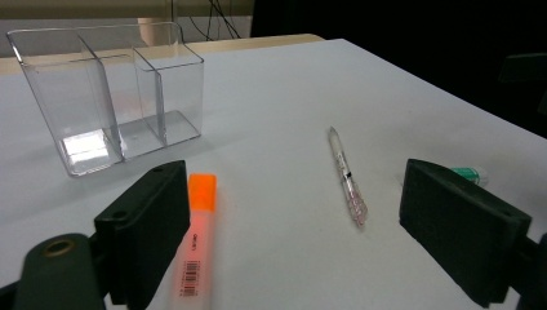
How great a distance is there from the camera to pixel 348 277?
21.7 centimetres

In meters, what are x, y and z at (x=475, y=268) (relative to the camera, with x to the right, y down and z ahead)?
(0.050, 0.028, 0.069)

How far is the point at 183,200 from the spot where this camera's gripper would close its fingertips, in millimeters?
46

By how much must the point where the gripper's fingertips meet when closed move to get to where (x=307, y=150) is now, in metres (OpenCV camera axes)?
(0.030, -0.013, 0.214)

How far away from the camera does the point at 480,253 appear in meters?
0.067

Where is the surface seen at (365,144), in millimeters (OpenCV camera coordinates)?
(119, -14, 360)

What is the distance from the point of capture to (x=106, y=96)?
0.214 m

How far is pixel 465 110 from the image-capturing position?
0.487 metres

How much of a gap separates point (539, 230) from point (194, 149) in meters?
0.375

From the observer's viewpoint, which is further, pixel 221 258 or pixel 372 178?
pixel 372 178

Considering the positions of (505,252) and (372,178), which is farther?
(372,178)

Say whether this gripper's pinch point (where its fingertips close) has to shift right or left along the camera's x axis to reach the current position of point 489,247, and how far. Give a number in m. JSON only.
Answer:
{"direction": "right", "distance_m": 0.041}

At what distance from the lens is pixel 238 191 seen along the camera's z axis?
0.262m

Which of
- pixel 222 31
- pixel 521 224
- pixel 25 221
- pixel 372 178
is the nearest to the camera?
pixel 521 224

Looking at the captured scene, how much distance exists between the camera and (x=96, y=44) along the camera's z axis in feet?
0.787

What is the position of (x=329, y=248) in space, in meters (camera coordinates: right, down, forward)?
(0.047, 0.078, 0.233)

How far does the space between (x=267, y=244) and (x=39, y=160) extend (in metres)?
0.216

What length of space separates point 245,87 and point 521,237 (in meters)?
0.386

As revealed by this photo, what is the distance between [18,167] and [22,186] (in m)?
0.025

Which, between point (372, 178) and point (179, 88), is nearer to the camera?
point (179, 88)

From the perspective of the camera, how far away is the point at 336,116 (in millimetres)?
397

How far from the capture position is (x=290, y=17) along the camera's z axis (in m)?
1.426

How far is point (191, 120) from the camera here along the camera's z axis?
28.8cm

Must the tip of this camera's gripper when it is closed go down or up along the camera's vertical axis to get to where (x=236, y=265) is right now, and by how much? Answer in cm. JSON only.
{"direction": "down", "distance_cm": 7.4}

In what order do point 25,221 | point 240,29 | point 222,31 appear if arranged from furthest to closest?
point 222,31, point 240,29, point 25,221

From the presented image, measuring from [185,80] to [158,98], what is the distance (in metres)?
0.029
